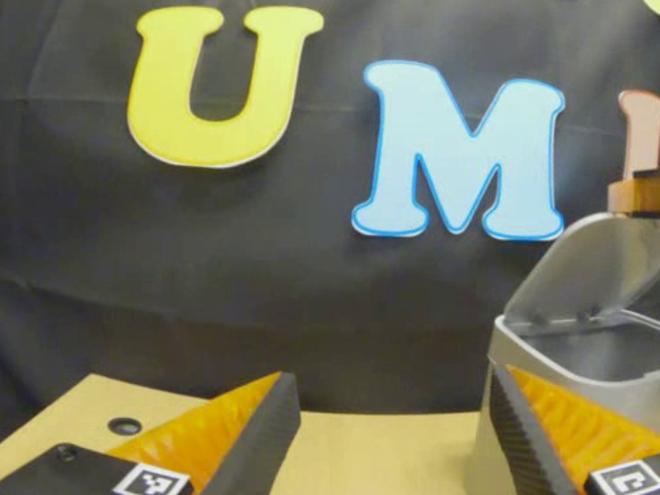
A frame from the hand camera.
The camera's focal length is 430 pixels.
Tell me the distance between the camera and the spot at pixel (366, 62). I need it in metres. Use a full sentence.
The range from the camera to the spot at pixel (366, 62) is 0.647 meters.

If I drew a straight line from the spot at pixel (495, 277) to the spot at pixel (228, 276), how long would it be, in metres? Use a full sentence.
The actual distance between the spot at pixel (495, 277) and the spot at pixel (228, 276) is close to 0.463 meters.

What's the depth of the spot at pixel (590, 148) in this frame, in metres? Use a full sentence.
The camera sees the spot at pixel (590, 148) at a depth of 0.673 meters.

Work out how far the spot at pixel (238, 135) is from the camera's viewpoint. I need it in metres. Use a full sentence.
In camera coordinates, the spot at pixel (238, 135) has a depth of 0.655 meters.

What's the camera's distance to the spot at pixel (228, 276), in metres? Use a full sentence.
The distance from the camera to the spot at pixel (228, 276) comes out to 0.690 meters.

